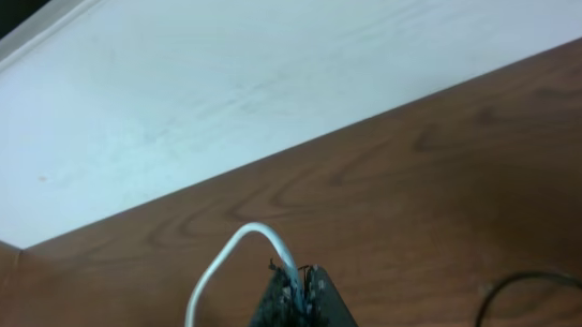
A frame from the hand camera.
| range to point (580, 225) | 0.348 m |
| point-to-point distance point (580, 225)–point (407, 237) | 0.172 m |
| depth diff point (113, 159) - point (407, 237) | 0.231 m |
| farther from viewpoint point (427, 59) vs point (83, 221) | point (83, 221) |
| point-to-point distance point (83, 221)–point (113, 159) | 0.275 m |
